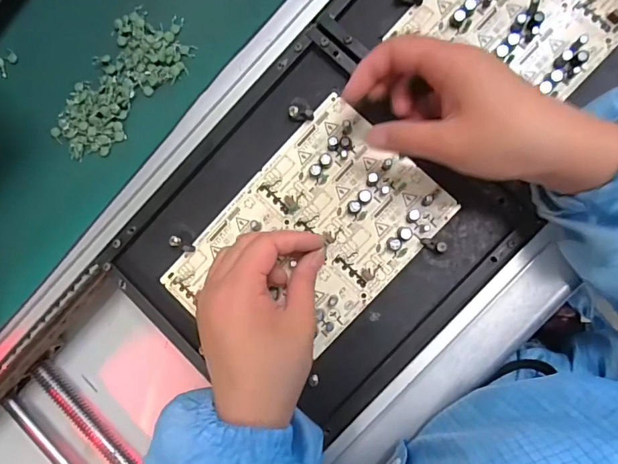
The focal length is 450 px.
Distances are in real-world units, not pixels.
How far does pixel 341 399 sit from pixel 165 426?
13.0 centimetres

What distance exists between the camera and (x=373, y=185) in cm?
35.5

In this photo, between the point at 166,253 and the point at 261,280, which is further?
the point at 166,253

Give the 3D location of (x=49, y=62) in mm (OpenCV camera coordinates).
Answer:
(-236, -154, 411)

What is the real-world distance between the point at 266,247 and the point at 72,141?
0.688 ft

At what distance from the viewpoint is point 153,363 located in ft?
1.625

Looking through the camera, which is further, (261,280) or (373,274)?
(373,274)

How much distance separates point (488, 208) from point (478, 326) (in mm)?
88

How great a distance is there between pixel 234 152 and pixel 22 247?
7.97 inches

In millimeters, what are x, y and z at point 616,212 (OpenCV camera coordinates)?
(172, -11, 252)

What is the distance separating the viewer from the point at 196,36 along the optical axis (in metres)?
0.375

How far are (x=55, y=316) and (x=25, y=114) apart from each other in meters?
0.180

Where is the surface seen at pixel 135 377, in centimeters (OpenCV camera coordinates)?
(-19.0, 16.0, 49.5)

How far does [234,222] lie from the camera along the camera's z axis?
36.8cm

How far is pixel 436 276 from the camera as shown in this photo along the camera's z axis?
1.141ft

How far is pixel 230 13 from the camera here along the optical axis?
0.372 m

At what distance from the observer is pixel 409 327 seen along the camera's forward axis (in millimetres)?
347

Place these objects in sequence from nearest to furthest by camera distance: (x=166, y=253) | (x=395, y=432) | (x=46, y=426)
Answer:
(x=395, y=432)
(x=166, y=253)
(x=46, y=426)

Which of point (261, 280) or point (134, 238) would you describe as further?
point (134, 238)

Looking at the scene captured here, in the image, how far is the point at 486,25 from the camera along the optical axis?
34.9 centimetres

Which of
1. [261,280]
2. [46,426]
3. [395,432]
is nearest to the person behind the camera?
[261,280]

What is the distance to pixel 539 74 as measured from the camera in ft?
1.117

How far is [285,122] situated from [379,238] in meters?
0.120
